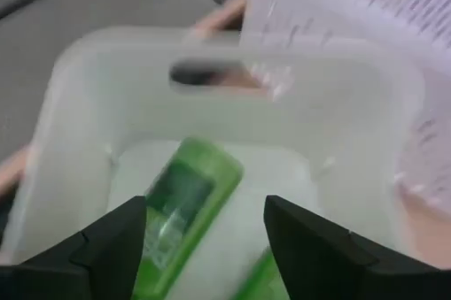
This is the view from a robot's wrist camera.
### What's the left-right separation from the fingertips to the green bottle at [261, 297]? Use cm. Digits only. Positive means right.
2.6

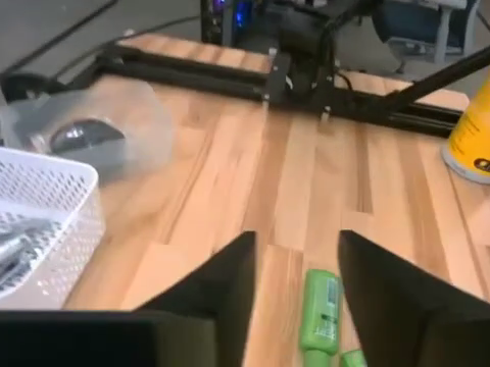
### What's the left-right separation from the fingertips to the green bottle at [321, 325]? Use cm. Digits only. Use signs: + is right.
3.4

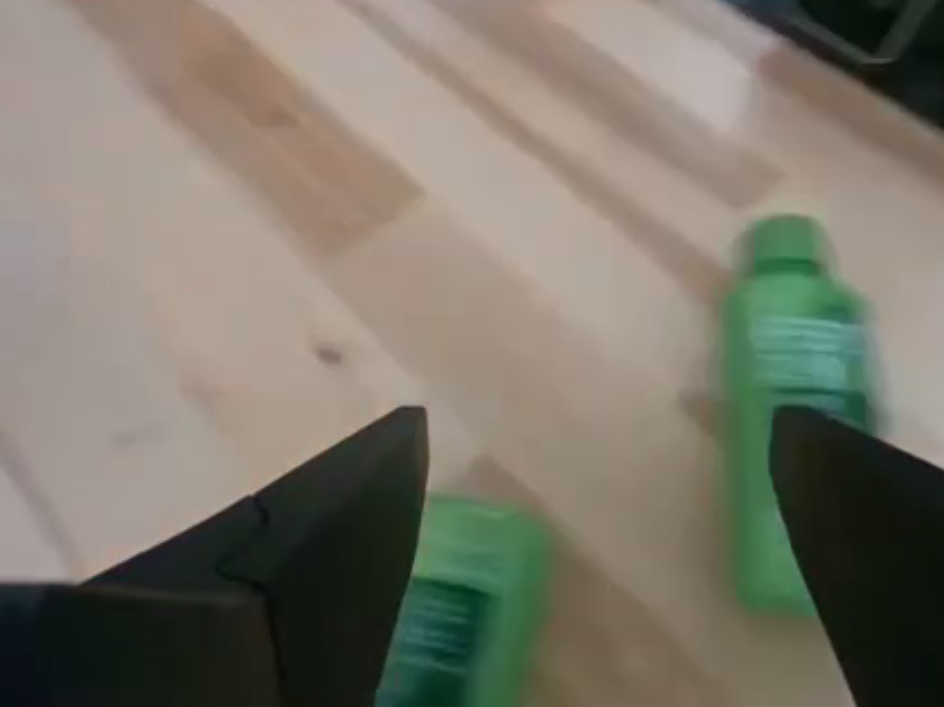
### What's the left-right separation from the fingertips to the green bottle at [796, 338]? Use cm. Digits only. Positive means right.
5.0

